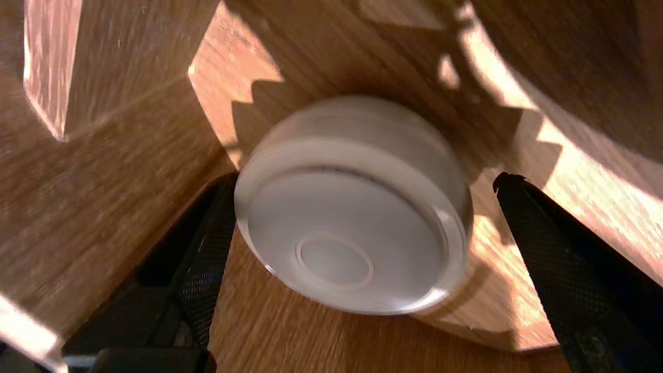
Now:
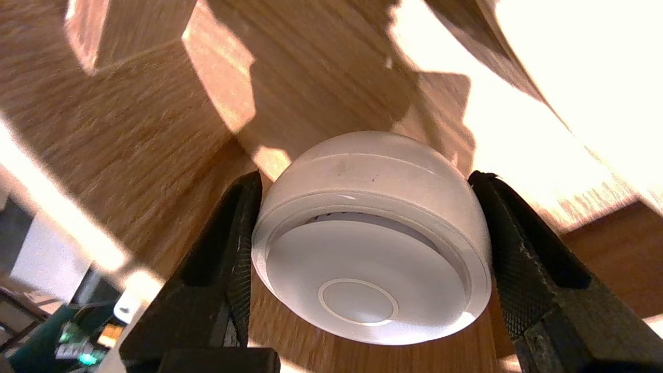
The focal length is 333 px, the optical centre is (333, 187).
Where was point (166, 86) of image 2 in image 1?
[164, 137]
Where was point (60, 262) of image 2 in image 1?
hidden
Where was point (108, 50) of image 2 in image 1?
[83, 111]
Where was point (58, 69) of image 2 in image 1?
[14, 143]
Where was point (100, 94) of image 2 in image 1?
[74, 164]
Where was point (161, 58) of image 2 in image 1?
[159, 103]
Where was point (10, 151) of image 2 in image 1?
out of view
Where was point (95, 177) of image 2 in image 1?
[62, 275]
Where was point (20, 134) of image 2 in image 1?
out of view
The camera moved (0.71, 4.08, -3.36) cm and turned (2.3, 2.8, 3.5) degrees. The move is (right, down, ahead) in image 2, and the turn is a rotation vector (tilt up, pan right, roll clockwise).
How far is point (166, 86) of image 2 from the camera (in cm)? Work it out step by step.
Same point in image 1: (164, 137)
Lens distortion: small
Corrected for the turn = (164, 137) rotated by (-2.3, -2.8, -3.5) degrees = (141, 161)
Shift in y = 161 - 86 = 75 px
Pixels from centre = 161 - 187 = -26 px
Depth = (focal length × move down - pixels from centre × move ahead) / shift = (333 × 4.08 - (-26) × (-3.36)) / 75 = (1358.64 - 87.36) / 75 = 1271.28 / 75 = 17.0 cm
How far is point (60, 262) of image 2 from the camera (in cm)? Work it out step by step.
Same point in image 1: hidden, so can't triangulate
Depth ≈ 27.9 cm
